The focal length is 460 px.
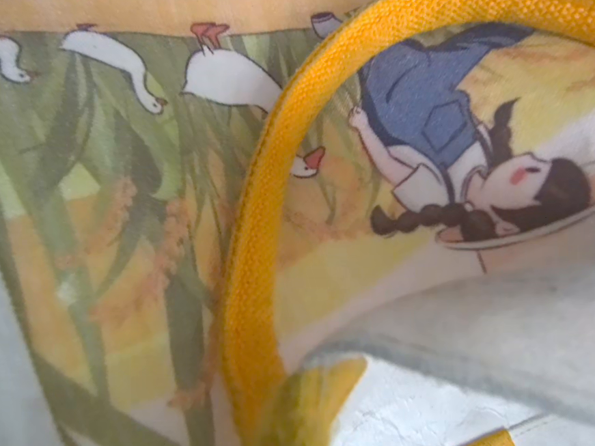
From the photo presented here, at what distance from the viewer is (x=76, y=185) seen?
0.115 metres

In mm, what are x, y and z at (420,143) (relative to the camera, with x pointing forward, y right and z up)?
(154, 40, 24)

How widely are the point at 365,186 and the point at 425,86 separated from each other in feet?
0.129

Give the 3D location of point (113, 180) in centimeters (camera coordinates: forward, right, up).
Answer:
(12.1, -4.9, 1.0)

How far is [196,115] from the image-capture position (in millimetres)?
147

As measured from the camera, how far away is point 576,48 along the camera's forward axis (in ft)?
0.470

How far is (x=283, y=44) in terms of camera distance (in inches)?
6.81

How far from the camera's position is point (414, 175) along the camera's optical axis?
0.498 feet

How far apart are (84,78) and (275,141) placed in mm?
56

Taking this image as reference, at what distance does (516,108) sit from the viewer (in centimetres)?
14.8

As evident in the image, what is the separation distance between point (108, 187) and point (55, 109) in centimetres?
2.3

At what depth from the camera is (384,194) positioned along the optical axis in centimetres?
15.0

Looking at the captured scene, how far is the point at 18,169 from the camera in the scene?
0.108 meters

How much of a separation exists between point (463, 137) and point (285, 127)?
59 millimetres

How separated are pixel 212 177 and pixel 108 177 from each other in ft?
0.102

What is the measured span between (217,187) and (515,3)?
0.358 feet

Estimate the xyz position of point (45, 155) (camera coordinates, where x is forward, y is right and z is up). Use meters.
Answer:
(0.113, -0.063, 0.015)

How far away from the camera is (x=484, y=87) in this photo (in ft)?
0.509
